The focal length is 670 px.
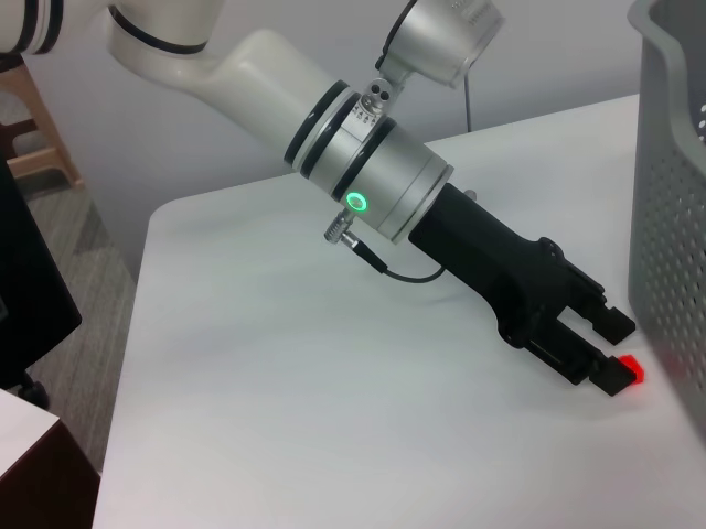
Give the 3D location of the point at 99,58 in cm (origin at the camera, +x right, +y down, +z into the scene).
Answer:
(-22.7, -18.3, 58.9)

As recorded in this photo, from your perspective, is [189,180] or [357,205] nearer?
[357,205]

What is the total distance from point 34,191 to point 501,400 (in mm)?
2219

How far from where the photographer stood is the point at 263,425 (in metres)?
0.413

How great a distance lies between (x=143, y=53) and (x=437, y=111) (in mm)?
364

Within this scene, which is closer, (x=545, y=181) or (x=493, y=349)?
(x=493, y=349)

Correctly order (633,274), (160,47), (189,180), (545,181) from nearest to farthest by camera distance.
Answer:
(160,47) → (633,274) → (545,181) → (189,180)

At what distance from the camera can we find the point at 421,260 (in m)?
0.508

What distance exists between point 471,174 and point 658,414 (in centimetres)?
27.8

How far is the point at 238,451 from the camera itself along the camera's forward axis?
1.316 ft

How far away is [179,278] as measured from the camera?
0.546m

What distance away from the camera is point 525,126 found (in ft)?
2.080

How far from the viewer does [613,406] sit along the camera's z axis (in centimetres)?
37.9

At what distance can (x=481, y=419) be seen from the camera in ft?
1.272

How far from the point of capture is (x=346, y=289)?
1.633 ft

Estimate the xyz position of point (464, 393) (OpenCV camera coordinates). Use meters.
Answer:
(0.063, 0.076, 0.404)

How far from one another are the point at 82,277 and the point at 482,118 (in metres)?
1.460

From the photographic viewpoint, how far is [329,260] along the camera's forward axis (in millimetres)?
529

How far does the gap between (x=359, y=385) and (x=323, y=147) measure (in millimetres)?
158

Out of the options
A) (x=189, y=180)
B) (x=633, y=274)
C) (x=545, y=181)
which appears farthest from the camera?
(x=189, y=180)

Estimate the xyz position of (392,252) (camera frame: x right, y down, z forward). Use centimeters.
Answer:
(2.5, -1.2, 52.2)

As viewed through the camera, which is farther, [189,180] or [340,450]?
[189,180]

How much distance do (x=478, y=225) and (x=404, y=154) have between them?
0.179 ft
